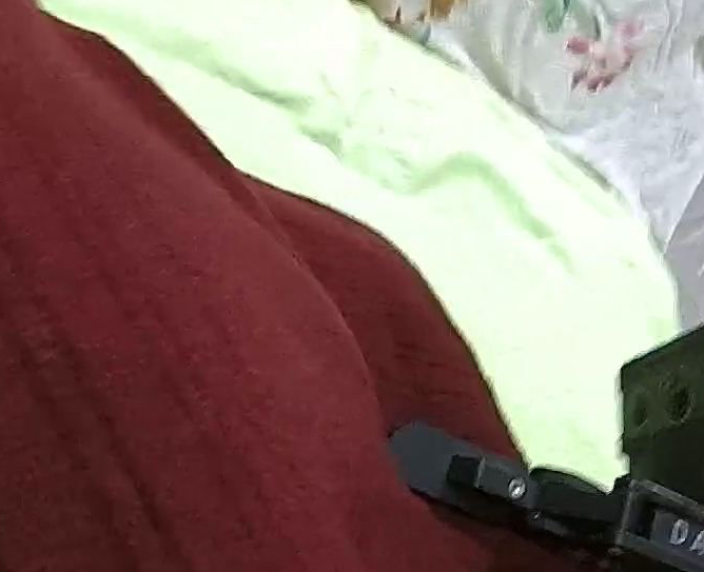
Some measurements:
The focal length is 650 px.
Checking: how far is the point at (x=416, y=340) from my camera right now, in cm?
22.3 centimeters
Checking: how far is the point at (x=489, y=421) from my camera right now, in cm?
21.7 centimeters
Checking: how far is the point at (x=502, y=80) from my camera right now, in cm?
67.3 centimeters
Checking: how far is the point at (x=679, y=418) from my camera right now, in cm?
23.4 centimeters
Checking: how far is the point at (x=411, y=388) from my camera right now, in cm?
21.4 centimeters
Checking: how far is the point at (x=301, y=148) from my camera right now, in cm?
35.2 centimeters
